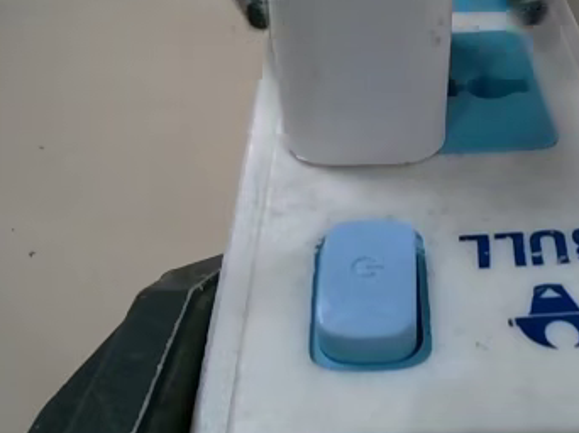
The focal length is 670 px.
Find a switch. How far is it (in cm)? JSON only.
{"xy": [366, 315], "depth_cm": 6.8}
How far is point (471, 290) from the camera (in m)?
0.074
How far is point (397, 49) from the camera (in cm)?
8.0
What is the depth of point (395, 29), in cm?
7.8
